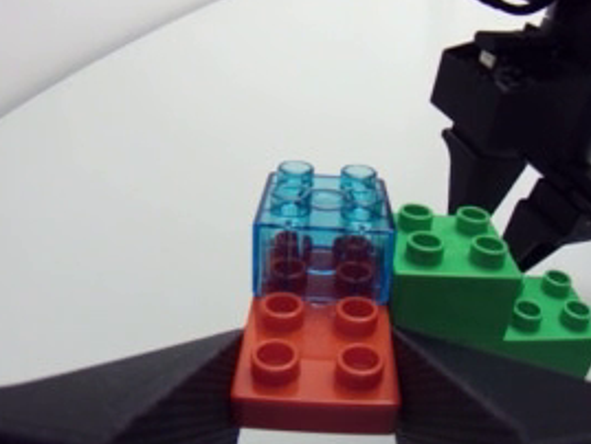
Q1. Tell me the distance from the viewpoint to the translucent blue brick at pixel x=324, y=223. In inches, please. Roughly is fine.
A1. 4 inches.

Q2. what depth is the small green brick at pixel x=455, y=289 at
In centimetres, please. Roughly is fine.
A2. 11 centimetres.

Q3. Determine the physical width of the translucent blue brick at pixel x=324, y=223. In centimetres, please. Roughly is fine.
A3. 3 centimetres.

